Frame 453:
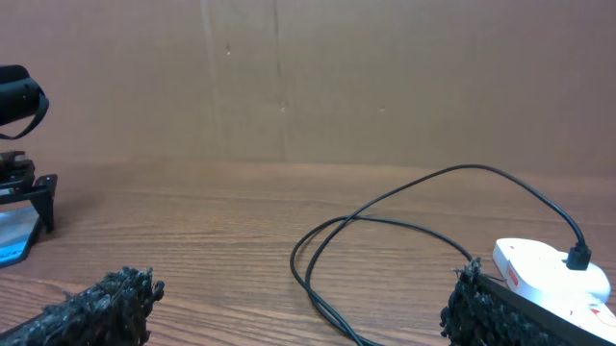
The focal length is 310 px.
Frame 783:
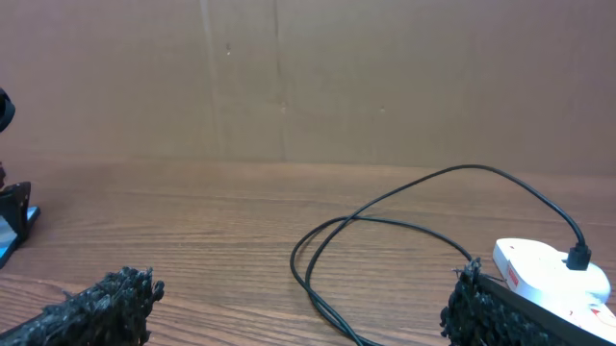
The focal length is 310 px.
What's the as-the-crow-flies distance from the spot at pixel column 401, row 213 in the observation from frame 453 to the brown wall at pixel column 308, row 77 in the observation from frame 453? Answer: The brown wall at pixel column 308, row 77 in the observation from frame 453 lies at a distance from the spot at pixel column 401, row 213 in the observation from frame 453 of about 30.3 cm.
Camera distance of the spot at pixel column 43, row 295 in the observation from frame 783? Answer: The camera is separated from the spot at pixel column 43, row 295 in the observation from frame 783 by 34.4 cm.
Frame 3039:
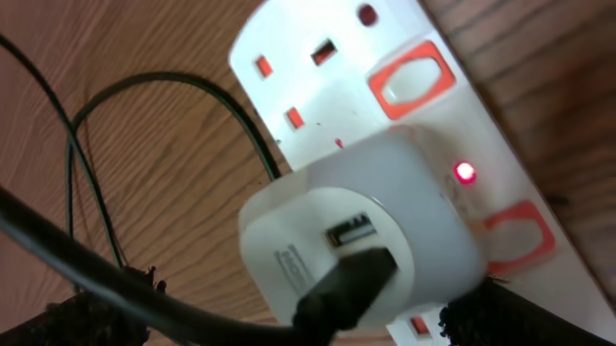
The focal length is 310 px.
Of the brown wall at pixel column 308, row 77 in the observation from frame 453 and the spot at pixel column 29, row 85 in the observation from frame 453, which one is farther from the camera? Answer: From the camera's viewpoint, the farther of the spot at pixel column 29, row 85 in the observation from frame 453 and the brown wall at pixel column 308, row 77 in the observation from frame 453 is the brown wall at pixel column 308, row 77 in the observation from frame 453.
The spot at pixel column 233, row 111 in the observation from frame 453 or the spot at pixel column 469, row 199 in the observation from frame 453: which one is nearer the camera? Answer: Of the spot at pixel column 233, row 111 in the observation from frame 453 and the spot at pixel column 469, row 199 in the observation from frame 453, the one in front from the camera's view is the spot at pixel column 469, row 199 in the observation from frame 453.
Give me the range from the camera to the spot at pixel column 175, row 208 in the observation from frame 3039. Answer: Relative to the camera, the spot at pixel column 175, row 208 in the observation from frame 3039 sits at a depth of 20.6 cm.
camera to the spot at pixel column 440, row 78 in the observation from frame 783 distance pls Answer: The camera sees the spot at pixel column 440, row 78 in the observation from frame 783 at a depth of 54.4 cm.
